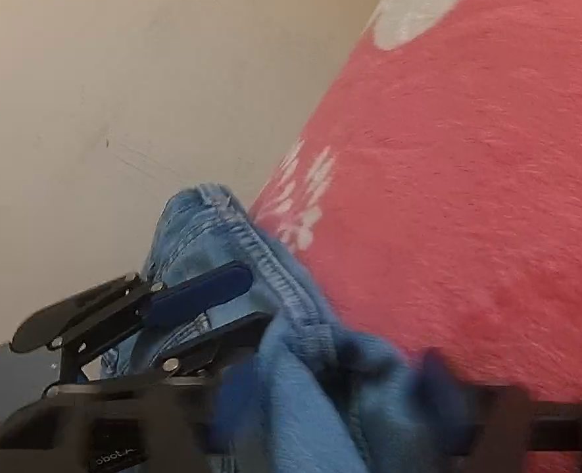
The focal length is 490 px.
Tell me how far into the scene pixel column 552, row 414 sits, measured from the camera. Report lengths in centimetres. approximately 7.7 cm
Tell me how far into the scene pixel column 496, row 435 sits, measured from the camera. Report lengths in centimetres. approximately 7.3 cm
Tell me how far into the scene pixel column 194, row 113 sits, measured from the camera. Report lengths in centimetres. approximately 91.6 cm
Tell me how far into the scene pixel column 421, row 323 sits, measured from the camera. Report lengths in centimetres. approximately 19.5 cm
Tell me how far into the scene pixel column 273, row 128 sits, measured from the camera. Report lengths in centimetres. approximately 98.5 cm
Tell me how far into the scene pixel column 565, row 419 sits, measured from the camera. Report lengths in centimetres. approximately 7.5 cm
